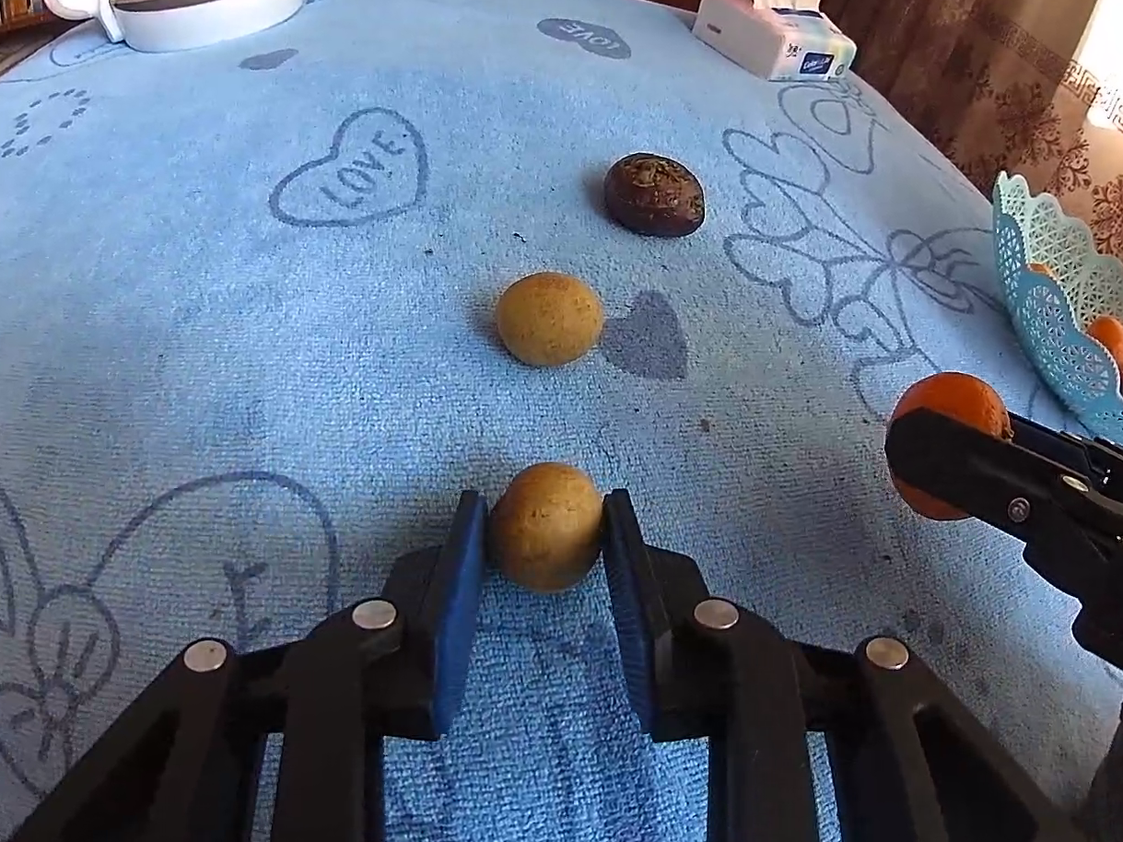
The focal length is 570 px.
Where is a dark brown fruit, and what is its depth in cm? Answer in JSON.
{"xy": [654, 194], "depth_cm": 20.1}
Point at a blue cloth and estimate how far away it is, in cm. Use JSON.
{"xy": [182, 326], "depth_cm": 14.2}
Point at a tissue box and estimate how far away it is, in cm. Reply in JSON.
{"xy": [777, 36], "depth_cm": 35.5}
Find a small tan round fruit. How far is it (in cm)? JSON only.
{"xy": [548, 526], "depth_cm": 11.0}
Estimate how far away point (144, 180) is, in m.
0.175
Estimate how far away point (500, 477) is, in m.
0.137
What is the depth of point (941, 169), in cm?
36.2
